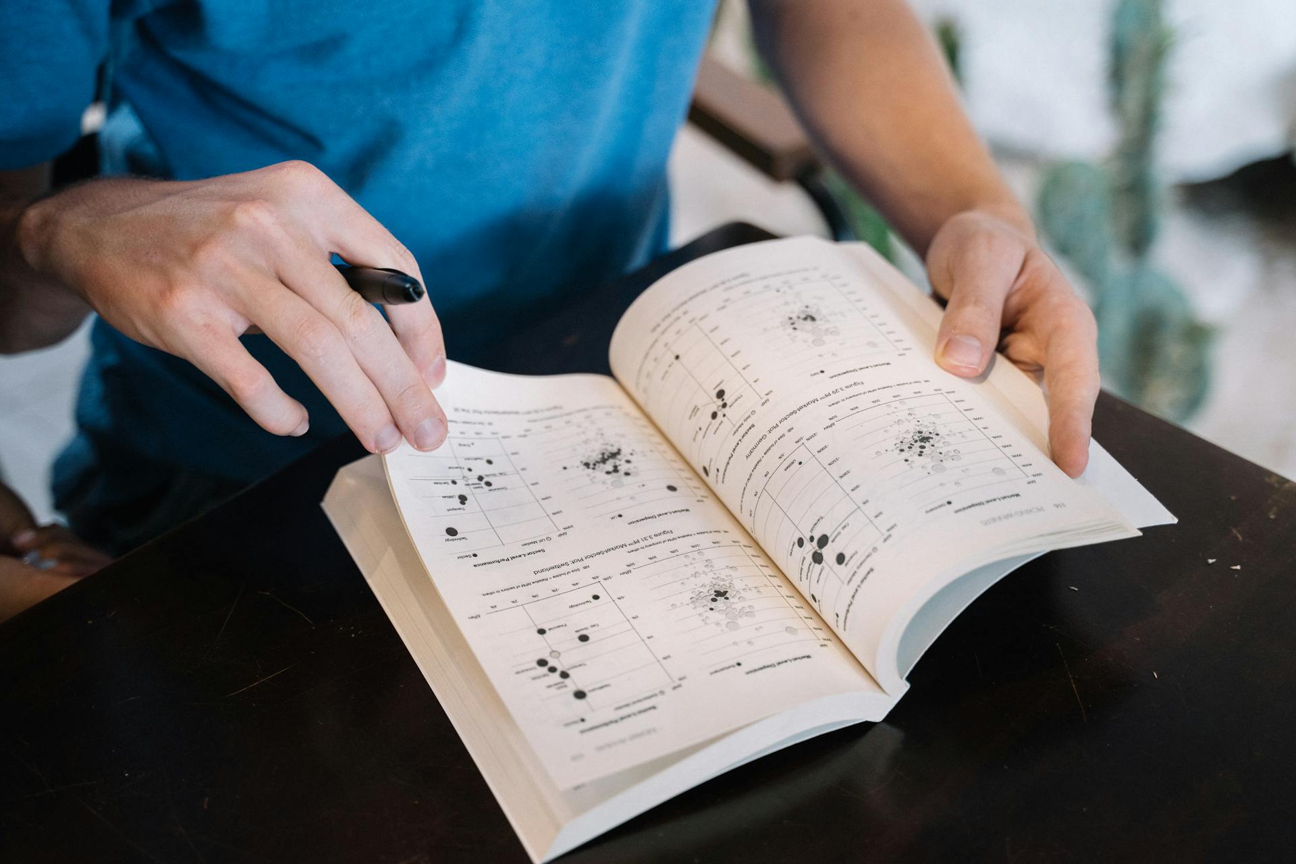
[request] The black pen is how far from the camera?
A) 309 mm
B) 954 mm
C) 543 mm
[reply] C)
